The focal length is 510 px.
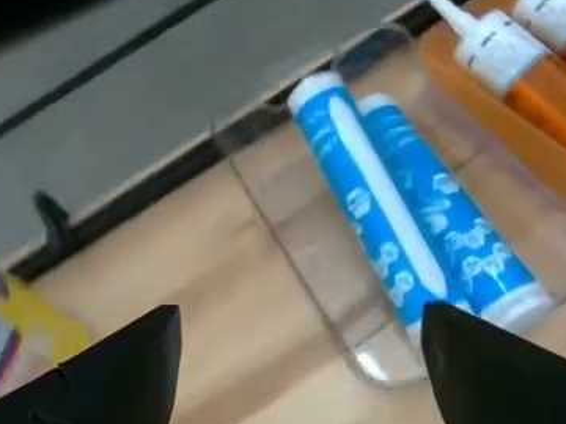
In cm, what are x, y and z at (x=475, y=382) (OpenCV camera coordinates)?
(3.2, 2.8, 8.4)

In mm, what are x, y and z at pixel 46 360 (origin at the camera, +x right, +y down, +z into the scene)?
(-177, 111, 365)

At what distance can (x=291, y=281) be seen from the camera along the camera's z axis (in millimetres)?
435

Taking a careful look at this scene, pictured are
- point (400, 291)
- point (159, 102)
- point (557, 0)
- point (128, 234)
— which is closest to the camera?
point (400, 291)

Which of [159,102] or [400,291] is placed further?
[159,102]

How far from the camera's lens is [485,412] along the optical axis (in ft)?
0.269

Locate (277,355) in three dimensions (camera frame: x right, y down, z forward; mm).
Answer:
(-5, 117, 407)

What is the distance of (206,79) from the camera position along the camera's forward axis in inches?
72.98

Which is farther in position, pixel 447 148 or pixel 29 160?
pixel 29 160

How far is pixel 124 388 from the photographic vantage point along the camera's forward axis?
72 millimetres

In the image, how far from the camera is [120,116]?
1.861 m

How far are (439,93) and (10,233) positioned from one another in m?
1.652

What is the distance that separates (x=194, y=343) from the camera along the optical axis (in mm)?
427

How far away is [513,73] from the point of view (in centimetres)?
40.2

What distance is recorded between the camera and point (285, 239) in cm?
45.6

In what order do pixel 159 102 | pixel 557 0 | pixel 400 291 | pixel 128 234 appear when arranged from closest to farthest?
1. pixel 400 291
2. pixel 557 0
3. pixel 128 234
4. pixel 159 102

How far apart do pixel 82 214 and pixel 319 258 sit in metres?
0.244

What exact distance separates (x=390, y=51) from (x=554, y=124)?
198 millimetres

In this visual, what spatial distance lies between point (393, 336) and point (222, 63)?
5.363 feet

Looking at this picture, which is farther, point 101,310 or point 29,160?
point 29,160

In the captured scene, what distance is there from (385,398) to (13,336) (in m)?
0.269

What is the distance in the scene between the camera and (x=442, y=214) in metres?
0.377

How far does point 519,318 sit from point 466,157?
0.170 metres
